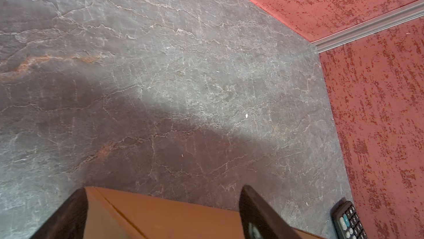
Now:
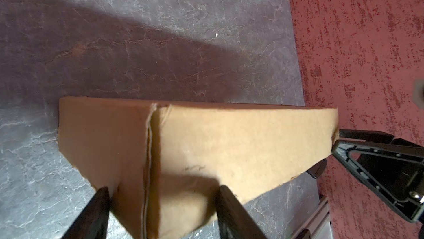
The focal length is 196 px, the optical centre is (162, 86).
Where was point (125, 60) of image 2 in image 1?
[150, 158]
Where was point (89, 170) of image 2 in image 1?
out of view
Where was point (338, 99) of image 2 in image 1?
[394, 186]
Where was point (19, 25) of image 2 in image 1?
[50, 133]
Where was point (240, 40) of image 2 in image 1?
[271, 118]
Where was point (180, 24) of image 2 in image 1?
[208, 109]
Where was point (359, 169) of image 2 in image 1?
moved
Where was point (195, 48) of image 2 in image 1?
[224, 134]
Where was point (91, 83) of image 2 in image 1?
[113, 189]
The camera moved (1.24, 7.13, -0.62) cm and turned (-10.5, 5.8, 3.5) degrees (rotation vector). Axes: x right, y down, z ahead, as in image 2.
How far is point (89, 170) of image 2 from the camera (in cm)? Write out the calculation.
Same point in image 1: out of view, so can't triangulate
Depth ~ 11.8 cm
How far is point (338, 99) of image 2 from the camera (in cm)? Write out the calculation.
Same point in image 1: (394, 186)
Lens distortion: small, but non-square pixels can throw off triangulation
Depth ~ 63.4 cm
